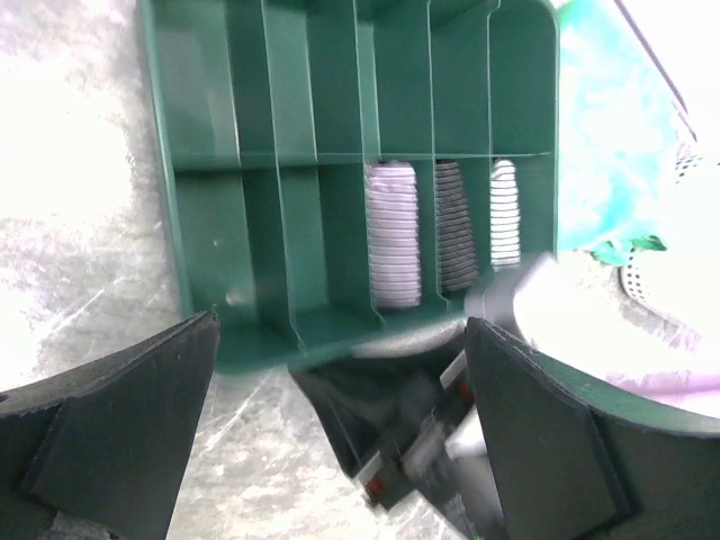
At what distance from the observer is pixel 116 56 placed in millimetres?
260

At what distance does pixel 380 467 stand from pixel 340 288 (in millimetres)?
148

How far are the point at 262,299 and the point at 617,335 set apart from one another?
0.533m

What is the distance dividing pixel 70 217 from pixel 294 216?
5.65 inches

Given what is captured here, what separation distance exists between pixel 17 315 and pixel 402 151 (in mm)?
275

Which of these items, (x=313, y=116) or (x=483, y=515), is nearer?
(x=483, y=515)

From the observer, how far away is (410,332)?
12.06 inches

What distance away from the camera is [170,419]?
0.112 m

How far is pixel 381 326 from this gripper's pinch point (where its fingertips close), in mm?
162

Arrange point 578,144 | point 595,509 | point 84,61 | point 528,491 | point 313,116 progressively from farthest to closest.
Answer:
point 578,144 > point 313,116 > point 84,61 > point 528,491 > point 595,509

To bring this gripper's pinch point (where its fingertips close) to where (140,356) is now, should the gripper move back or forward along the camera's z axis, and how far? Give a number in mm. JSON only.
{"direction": "back", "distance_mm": 48}

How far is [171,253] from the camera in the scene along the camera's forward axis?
291mm

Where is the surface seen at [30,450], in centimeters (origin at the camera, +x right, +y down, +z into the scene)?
(-4.9, 2.7, 6.5)

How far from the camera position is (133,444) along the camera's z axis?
0.094 metres

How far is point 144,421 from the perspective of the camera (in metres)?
0.099

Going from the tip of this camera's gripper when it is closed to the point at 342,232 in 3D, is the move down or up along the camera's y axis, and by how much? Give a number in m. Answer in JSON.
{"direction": "up", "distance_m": 0.048}

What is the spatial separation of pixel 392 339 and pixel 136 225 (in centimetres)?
18.1

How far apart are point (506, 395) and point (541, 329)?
0.170 ft

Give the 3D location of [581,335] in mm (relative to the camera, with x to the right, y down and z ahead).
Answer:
(87, 25, 170)

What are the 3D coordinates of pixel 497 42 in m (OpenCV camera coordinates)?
(0.120, -0.199, 0.377)

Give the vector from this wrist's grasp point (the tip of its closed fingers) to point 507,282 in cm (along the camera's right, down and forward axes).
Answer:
(6.3, -1.4, 1.8)

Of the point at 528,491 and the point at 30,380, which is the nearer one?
the point at 528,491

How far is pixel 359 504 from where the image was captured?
0.401 m

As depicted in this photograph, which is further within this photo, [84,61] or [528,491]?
[84,61]

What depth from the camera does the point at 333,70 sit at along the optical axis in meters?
0.305

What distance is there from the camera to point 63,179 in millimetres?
254

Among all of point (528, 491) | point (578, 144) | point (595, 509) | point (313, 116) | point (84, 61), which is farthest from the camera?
point (578, 144)
